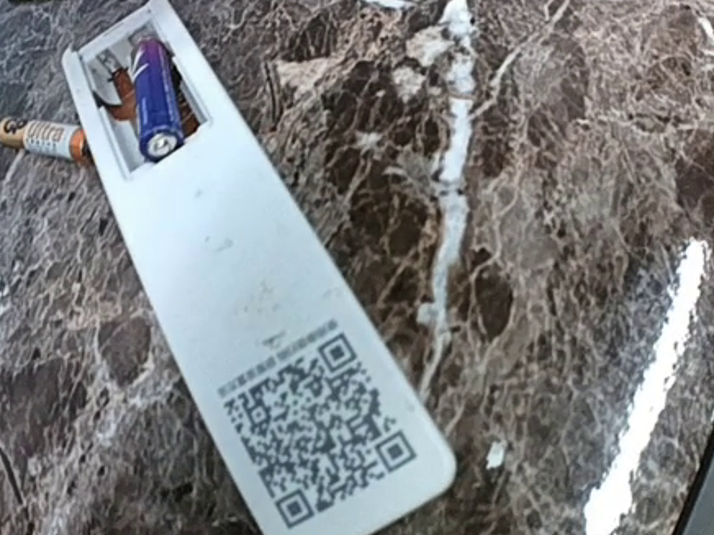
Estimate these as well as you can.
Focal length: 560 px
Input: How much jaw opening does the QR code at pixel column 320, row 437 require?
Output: roughly 25 millimeters
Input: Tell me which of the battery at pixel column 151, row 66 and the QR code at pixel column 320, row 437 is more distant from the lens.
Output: the battery
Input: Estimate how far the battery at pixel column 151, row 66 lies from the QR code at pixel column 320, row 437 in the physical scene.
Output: roughly 98 millimeters
